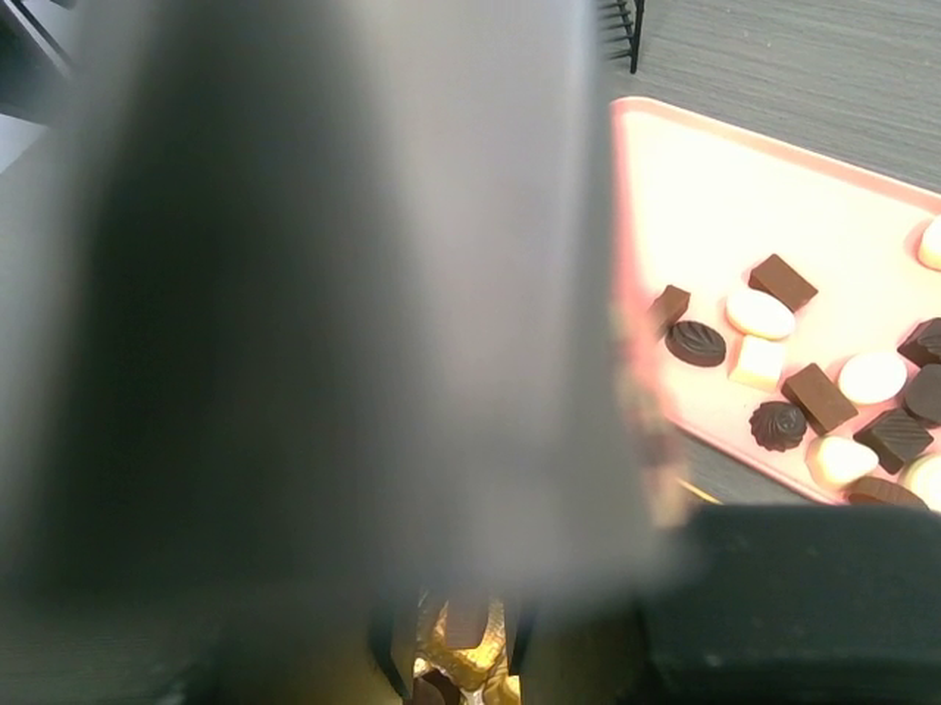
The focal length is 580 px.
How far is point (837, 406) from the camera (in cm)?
31.1
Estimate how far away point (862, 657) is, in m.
0.029
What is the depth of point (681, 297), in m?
0.356
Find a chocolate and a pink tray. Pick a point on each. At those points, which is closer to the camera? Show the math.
Chocolate: pixel (809, 388), depth ≈ 31.8 cm
Pink tray: pixel (716, 197), depth ≈ 39.6 cm
Comparison: 31.8 < 39.6
Closer to the camera: chocolate
